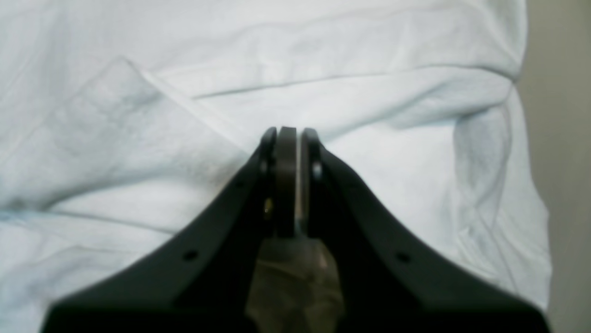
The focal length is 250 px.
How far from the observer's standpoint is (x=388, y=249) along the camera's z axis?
0.060 m

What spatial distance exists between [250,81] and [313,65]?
39 millimetres

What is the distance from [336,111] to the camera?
0.137 metres

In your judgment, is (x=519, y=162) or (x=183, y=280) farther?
(x=519, y=162)

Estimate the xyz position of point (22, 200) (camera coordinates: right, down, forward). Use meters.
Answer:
(-0.128, 0.016, 0.116)

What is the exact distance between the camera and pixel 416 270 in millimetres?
54

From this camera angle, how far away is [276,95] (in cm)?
14.5

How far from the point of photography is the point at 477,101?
141mm

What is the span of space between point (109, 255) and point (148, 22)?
0.125 meters

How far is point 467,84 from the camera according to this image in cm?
14.0

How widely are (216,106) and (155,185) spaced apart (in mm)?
51

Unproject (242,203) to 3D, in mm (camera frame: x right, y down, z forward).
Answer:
(-16, 11, 76)

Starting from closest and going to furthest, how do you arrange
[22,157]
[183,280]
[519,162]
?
[183,280] → [22,157] → [519,162]

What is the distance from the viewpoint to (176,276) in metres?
0.052

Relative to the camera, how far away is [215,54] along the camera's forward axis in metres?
0.144

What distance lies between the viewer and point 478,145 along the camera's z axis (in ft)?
0.476

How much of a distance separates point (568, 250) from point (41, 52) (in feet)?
1.194

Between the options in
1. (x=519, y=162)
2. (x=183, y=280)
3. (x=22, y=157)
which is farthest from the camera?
(x=519, y=162)

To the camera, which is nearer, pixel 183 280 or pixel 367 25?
pixel 183 280

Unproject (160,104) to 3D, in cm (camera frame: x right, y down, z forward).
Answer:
(-6.8, -3.1, 12.6)

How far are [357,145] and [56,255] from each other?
0.514 feet

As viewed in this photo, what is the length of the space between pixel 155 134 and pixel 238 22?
81mm
